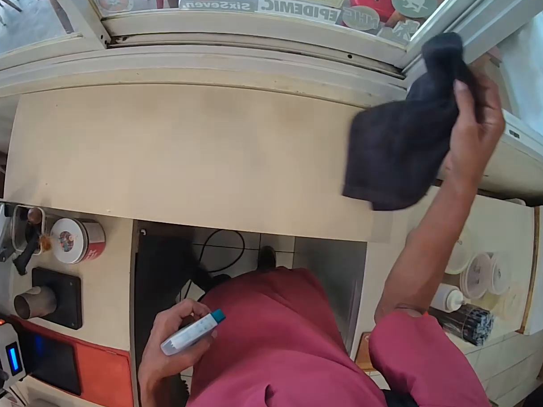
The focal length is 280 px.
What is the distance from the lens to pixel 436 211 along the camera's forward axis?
0.306 meters

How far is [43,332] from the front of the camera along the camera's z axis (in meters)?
0.453

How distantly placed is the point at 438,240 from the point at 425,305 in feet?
0.365

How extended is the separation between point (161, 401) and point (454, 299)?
1.907ft

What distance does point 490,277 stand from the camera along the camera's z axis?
0.523 metres

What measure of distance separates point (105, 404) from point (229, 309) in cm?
46.5

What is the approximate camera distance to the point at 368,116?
0.387m

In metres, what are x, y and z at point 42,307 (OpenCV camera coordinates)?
(-0.484, 0.225, 0.406)

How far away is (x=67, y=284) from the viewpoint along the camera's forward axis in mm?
484

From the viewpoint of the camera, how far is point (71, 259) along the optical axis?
416 mm

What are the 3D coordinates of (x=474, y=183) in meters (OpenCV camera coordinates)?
(0.226, -0.022, 0.243)

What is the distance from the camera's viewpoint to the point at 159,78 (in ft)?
1.411

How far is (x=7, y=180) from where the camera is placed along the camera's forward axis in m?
0.381

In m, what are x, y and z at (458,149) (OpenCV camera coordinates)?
(0.199, -0.057, 0.238)

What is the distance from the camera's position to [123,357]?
499 mm
